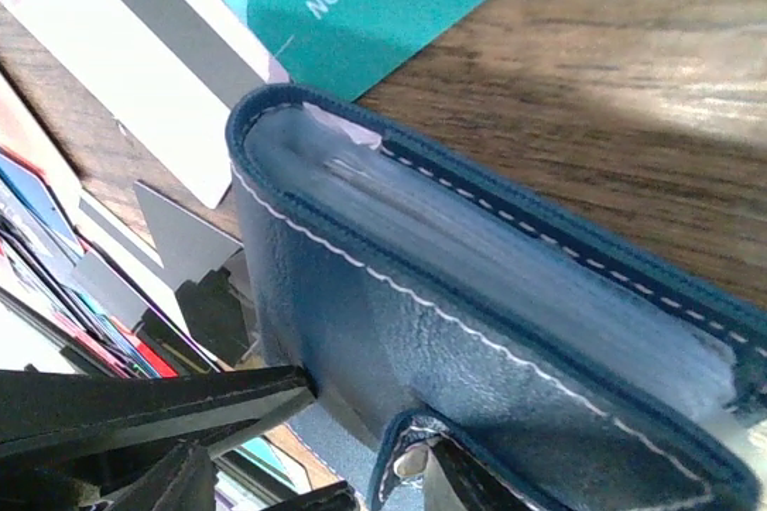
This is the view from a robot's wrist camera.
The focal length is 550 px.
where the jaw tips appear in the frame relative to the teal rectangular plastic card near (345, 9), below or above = below
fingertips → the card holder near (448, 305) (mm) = 46
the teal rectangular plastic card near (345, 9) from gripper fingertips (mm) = 73
